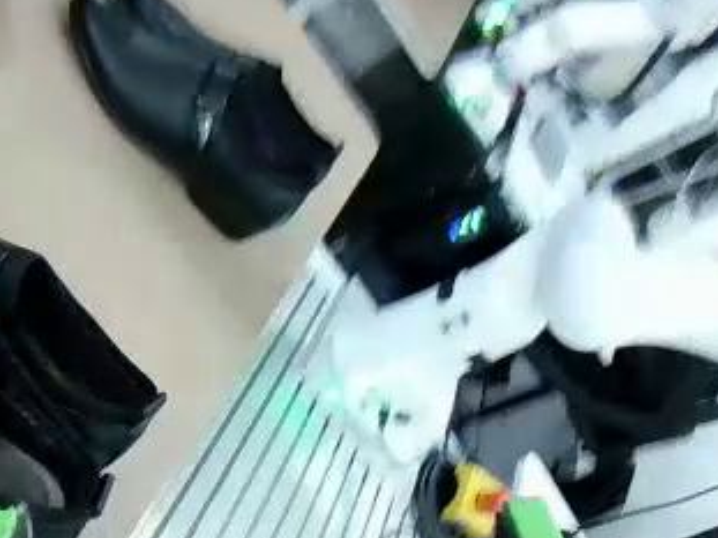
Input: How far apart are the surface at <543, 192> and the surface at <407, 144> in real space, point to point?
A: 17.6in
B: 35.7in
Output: A
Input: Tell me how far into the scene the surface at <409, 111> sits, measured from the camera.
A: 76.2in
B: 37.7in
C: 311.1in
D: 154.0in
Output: A
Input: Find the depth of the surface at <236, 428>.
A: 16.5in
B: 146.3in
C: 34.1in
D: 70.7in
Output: C
